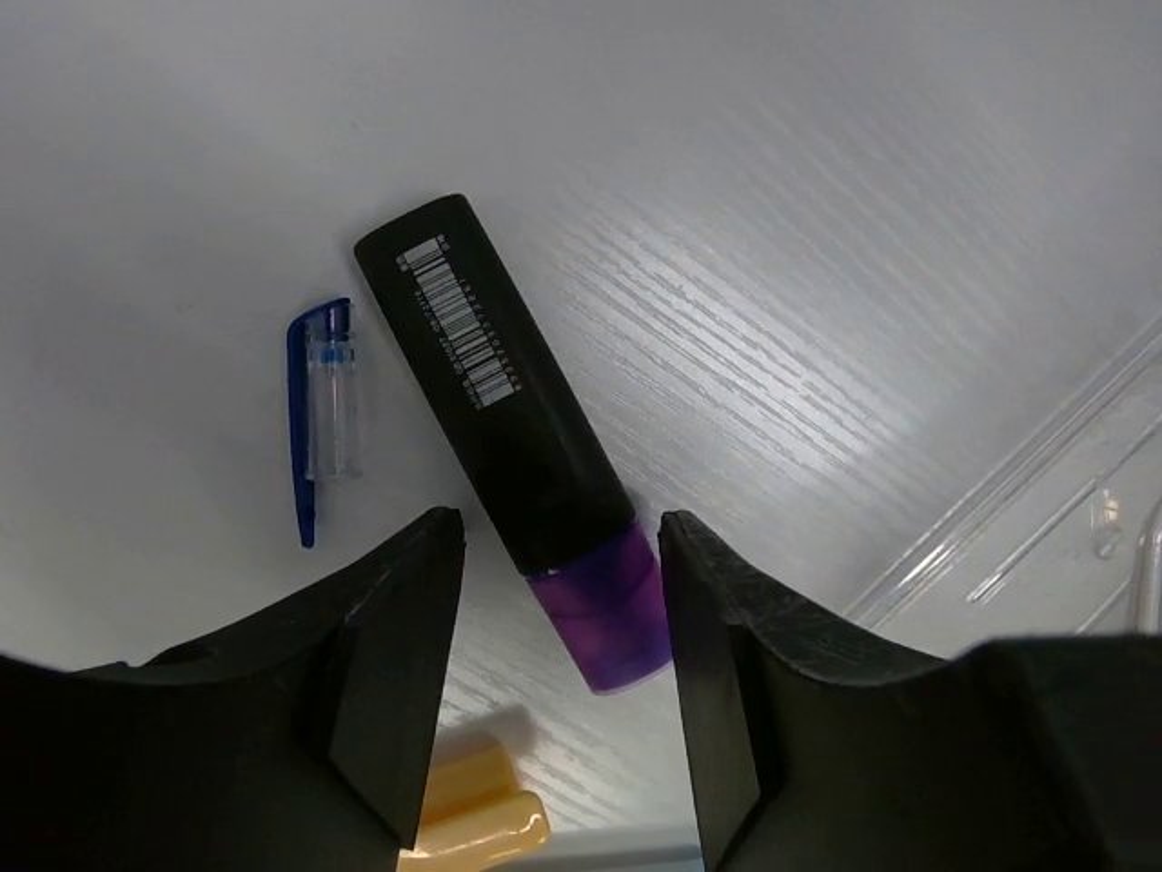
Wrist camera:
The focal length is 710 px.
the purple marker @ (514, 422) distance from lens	13 centimetres
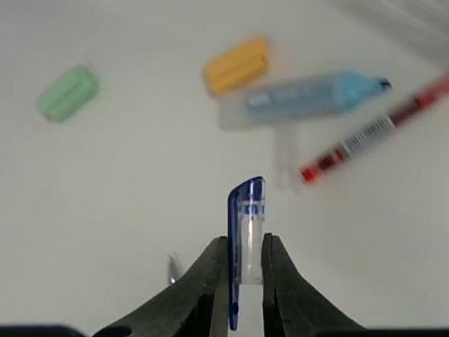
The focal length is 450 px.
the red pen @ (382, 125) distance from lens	25 centimetres
